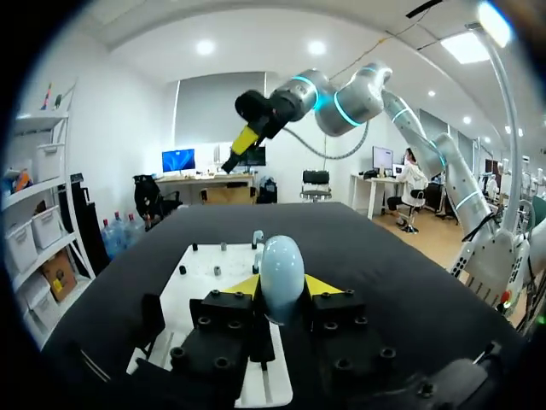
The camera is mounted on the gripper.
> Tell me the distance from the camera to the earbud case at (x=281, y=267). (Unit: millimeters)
~92 mm
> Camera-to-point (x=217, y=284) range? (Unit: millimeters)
~234 mm
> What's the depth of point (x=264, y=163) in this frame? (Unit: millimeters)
~2382 mm
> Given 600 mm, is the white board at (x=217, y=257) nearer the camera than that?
yes
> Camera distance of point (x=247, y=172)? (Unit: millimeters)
~2213 mm
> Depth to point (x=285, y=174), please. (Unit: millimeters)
~2645 mm
